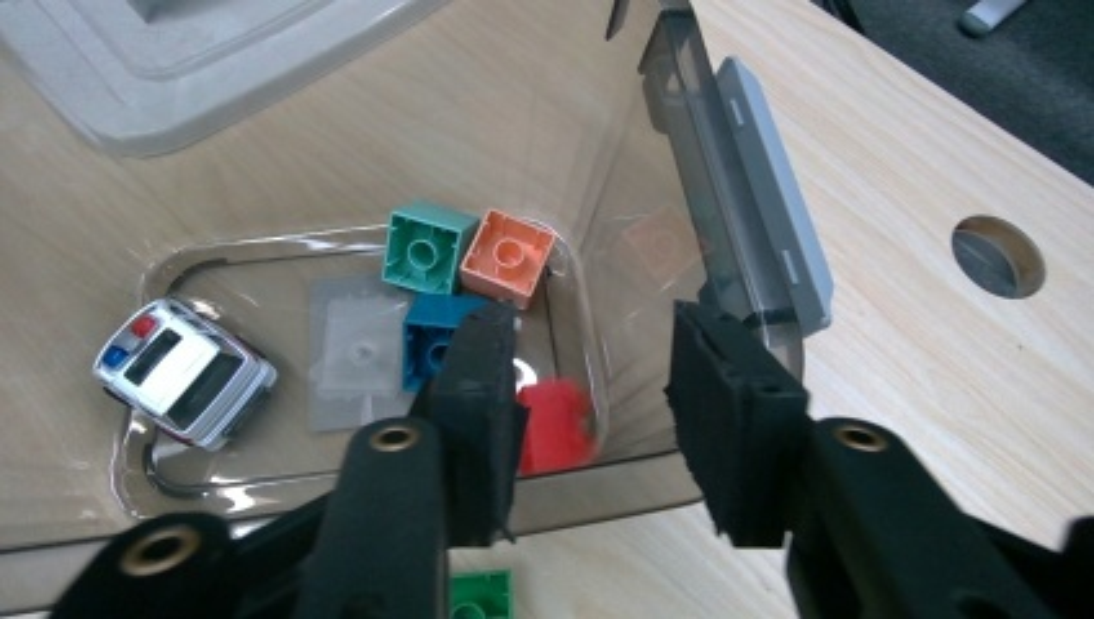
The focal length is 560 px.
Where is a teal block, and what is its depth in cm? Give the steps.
Location: (432, 230)
Edges: (411, 287), (438, 206)
Apparent size = √((438 - 411)² + (287 - 206)²) = 85 px
Actual size ≈ 3.7 cm
Depth = focal length · actual size / apparent size = 560 · 3.7 / 85 = 24.4 cm
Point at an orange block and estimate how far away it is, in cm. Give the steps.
Location: (512, 246)
Edges: (472, 245), (539, 271)
Apparent size = √((539 - 472)² + (271 - 245)²) = 72 px
Actual size ≈ 3.1 cm
Depth = focal length · actual size / apparent size = 560 · 3.1 / 72 = 24.1 cm
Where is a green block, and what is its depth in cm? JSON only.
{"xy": [483, 586], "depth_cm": 19.5}
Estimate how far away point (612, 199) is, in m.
0.22
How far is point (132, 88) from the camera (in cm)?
27.9
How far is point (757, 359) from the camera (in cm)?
7.9
